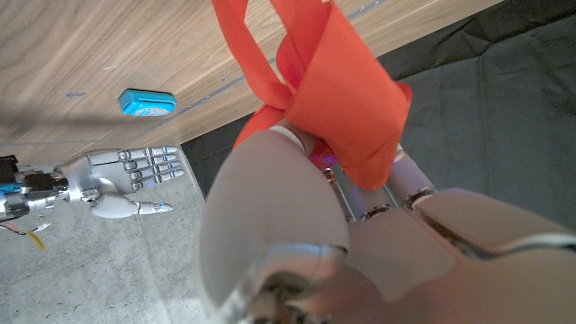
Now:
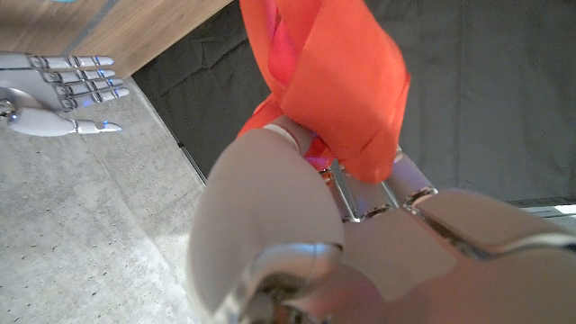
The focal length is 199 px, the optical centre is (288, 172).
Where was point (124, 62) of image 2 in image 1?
[180, 137]
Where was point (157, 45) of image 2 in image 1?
[209, 127]
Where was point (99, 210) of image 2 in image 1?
[125, 267]
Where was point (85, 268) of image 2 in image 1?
out of view
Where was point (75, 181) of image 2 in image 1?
[112, 237]
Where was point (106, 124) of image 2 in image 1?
[162, 205]
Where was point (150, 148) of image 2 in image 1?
[182, 206]
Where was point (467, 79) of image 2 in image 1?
[497, 184]
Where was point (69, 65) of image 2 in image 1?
[145, 155]
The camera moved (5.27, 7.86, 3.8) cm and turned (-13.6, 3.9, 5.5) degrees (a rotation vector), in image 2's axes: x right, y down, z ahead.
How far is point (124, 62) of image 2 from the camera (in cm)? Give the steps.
Same point in image 1: (180, 137)
Lens distortion: small, but non-square pixels can throw off triangulation
Depth by eye ≈ 65.5 cm
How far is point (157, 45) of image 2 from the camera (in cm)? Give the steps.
Same point in image 1: (209, 127)
Lens distortion: small, but non-square pixels can throw off triangulation
Depth by eye ≈ 62.9 cm
